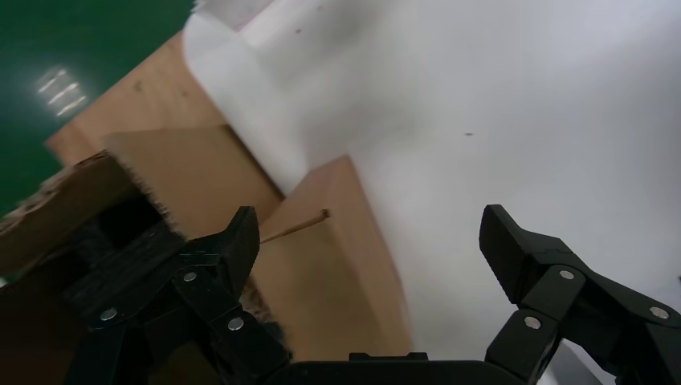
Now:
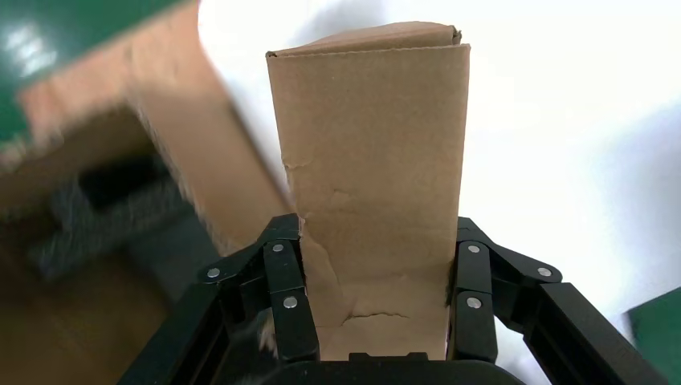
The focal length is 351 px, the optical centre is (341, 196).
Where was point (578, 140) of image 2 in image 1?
[602, 92]
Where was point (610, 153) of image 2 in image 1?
[643, 99]
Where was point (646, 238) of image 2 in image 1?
out of view
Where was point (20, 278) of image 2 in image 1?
[61, 314]
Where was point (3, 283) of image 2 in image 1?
[47, 321]
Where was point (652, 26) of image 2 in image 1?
out of view
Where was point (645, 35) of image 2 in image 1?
out of view
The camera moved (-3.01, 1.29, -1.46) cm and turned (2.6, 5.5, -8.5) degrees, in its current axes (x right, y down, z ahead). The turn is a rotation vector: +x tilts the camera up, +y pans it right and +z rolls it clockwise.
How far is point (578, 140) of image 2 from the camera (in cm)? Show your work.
In image 1: (602, 92)
Lens distortion: small
With the camera's turn undone = (602, 92) rotated by (-2.6, -5.5, 8.5) degrees = (561, 149)
Parallax in x = 561 - 578 = -17 px
Pixels from centre = 561 - 341 = 220 px
Depth = (focal length · move right - pixels from centre · move ahead) / parallax = (351 · (-3.01) - 220 · (-1.46)) / (-17) = (-1056.51 - (-321.2)) / (-17) = -735.31 / (-17) = 43.3 cm
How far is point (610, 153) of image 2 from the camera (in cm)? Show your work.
In image 1: (643, 99)
Lens distortion: small
With the camera's turn undone = (643, 99) rotated by (-2.6, -5.5, 8.5) degrees = (595, 162)
Parallax in x = 595 - 610 = -15 px
Pixels from centre = 595 - 341 = 254 px
Depth = (focal length · move right - pixels from centre · move ahead) / parallax = (351 · (-3.01) - 254 · (-1.46)) / (-15) = (-1056.51 - (-370.84)) / (-15) = -685.67 / (-15) = 45.7 cm
